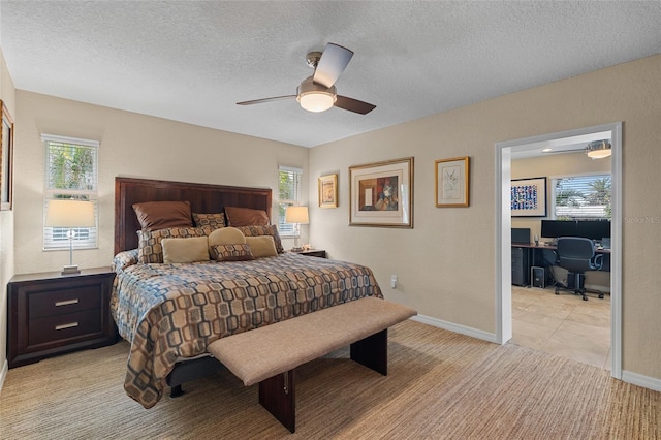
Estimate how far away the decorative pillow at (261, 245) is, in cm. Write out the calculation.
Edges: (246, 243), (275, 243)
Physical size ≈ 34.5 cm
Size in pixels = 275 - 246 = 29 px
Focal length ≈ 310 px
Distance from the camera = focal length × physical size / size in pixels = 310 × 34.5 / 29 = 368.8 cm
